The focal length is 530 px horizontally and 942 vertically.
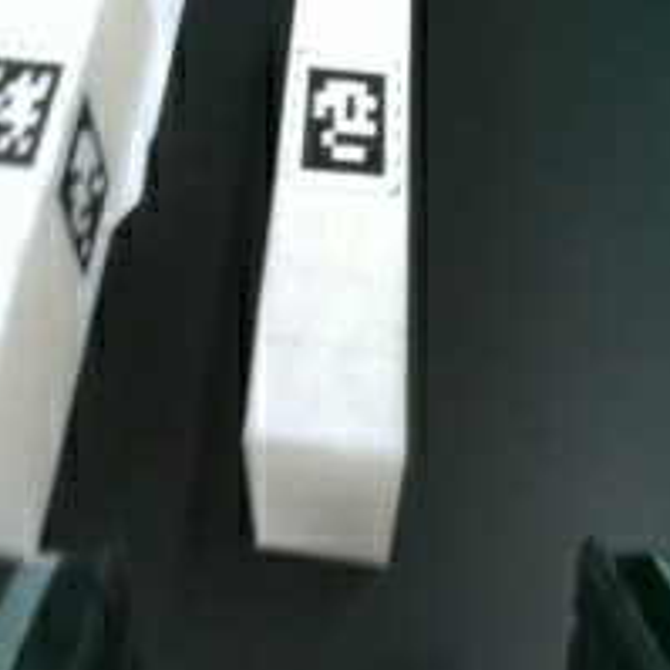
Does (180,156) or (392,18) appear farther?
(180,156)

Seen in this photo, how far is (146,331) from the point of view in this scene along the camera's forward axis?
143 millimetres

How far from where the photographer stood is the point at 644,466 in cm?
13.4

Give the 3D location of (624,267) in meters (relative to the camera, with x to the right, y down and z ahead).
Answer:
(0.083, -0.011, 0.154)

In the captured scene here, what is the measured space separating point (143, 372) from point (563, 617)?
10.8cm

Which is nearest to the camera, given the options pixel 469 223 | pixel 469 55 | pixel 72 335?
pixel 72 335

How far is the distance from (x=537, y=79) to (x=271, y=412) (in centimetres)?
12.4

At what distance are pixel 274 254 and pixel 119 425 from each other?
5.1 centimetres

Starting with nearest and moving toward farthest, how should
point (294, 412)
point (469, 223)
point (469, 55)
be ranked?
point (294, 412), point (469, 223), point (469, 55)

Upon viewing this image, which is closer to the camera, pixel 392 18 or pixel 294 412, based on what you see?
pixel 294 412

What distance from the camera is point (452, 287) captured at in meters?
0.150

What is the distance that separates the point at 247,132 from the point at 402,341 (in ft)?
0.267

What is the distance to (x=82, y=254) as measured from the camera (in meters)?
0.134

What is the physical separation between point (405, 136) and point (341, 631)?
6.6cm

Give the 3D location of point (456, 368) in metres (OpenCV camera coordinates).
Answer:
(0.032, 0.005, 0.142)

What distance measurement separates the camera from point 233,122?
6.65 inches

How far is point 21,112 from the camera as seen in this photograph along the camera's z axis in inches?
4.91

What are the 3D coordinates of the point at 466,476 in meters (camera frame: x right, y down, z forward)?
(0.032, 0.020, 0.132)

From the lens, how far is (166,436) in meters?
0.134

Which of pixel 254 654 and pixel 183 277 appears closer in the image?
pixel 254 654

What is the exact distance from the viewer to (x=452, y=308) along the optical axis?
14.8 cm

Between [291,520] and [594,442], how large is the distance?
0.078 m

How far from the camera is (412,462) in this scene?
133 millimetres
